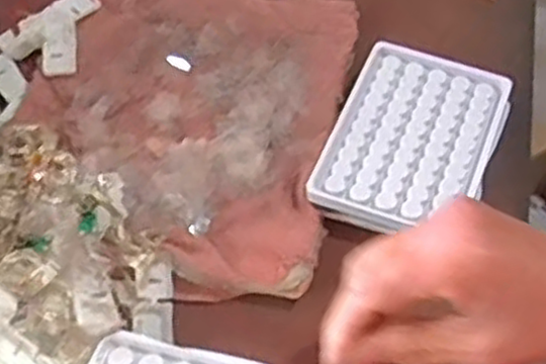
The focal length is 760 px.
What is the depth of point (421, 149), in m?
0.463
